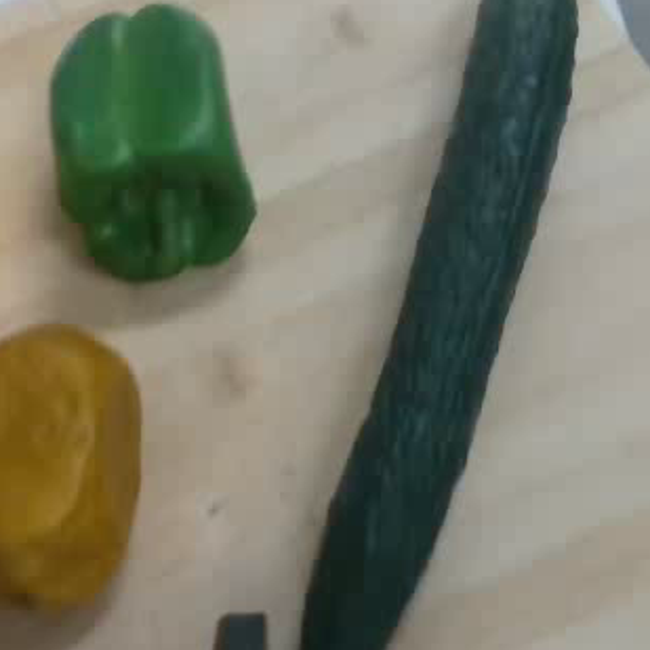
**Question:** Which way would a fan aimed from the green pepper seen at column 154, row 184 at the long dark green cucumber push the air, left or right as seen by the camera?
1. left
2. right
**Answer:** 2

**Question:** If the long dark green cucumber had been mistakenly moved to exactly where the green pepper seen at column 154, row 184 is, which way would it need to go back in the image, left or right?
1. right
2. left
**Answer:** 1

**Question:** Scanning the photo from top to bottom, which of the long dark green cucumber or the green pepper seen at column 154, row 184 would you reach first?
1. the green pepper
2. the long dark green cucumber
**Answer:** 1

